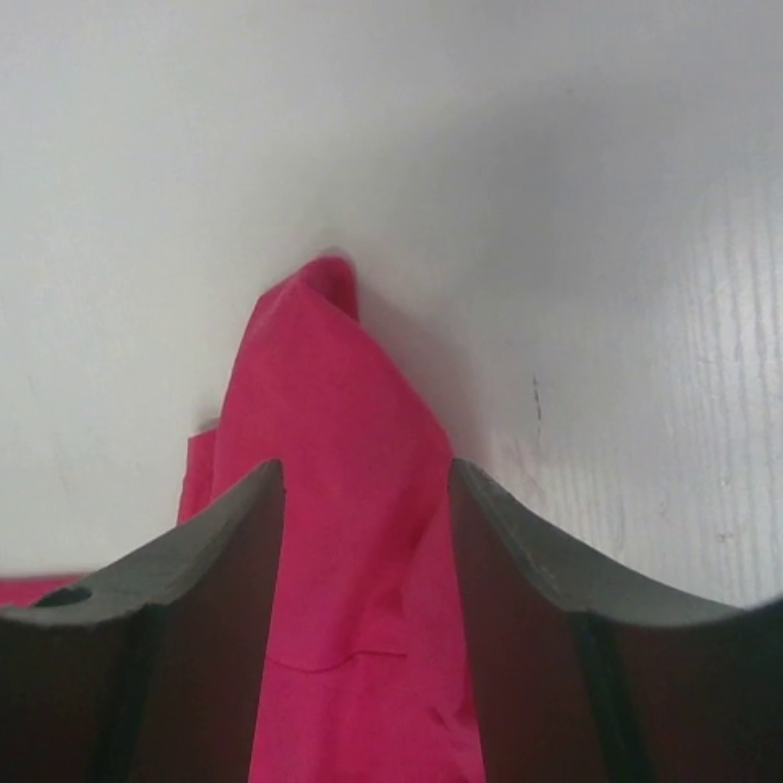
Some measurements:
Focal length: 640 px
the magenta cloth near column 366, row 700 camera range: 10 in
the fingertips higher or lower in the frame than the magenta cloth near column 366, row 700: higher
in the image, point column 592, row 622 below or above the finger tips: below
